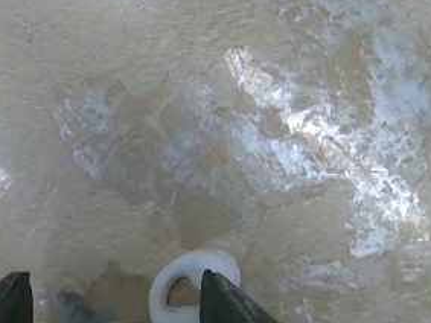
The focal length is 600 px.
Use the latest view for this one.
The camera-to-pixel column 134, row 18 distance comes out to 15.9 cm.
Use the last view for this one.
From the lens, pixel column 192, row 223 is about 16.1 cm away.
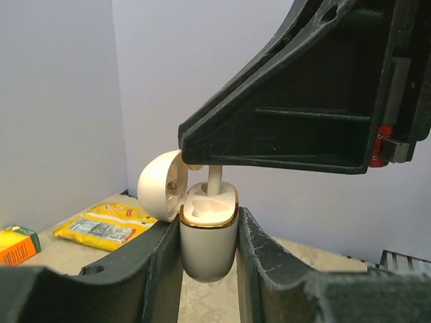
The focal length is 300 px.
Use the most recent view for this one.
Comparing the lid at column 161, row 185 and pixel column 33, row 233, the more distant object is pixel column 33, row 233.
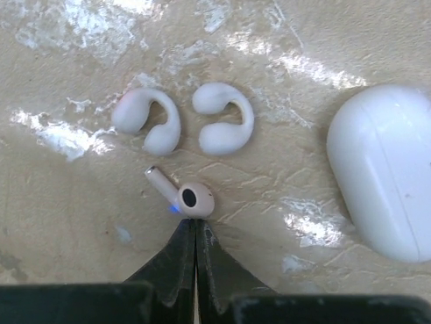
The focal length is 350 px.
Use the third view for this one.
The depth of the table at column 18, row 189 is 15.1 cm.
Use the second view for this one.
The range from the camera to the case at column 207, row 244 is 10.6 cm.
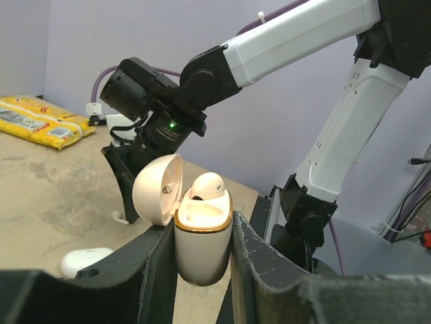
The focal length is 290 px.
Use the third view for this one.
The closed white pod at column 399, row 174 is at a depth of 11.7 cm.
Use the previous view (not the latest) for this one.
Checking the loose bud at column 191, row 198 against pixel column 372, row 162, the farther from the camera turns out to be the loose bud at column 191, row 198.
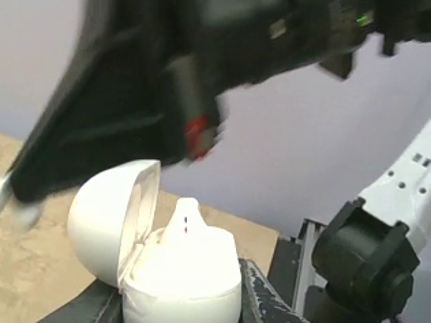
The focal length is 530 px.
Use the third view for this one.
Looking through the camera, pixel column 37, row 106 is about 14.4 cm away.
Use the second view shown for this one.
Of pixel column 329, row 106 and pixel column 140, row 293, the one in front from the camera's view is pixel column 140, row 293.
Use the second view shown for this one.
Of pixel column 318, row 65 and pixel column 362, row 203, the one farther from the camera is pixel column 362, row 203.
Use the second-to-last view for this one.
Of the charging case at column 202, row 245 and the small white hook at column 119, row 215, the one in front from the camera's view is the charging case.
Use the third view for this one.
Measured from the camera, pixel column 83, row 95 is 14.2 cm away.
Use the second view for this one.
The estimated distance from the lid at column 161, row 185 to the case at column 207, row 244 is 2.7 cm.
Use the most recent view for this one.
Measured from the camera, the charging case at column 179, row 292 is 10.0 cm away.
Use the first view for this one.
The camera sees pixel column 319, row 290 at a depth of 16.3 cm.
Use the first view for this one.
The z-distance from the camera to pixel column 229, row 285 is 13.2 cm.
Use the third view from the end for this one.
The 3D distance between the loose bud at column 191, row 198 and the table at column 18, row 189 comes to 8.0 cm.
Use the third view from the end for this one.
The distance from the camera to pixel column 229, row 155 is 14.4 cm.
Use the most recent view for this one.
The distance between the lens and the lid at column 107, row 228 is 10.5 cm.
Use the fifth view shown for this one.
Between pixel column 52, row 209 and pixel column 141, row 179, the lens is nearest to pixel column 141, row 179.
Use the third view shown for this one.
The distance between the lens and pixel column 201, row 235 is 11.9 cm.
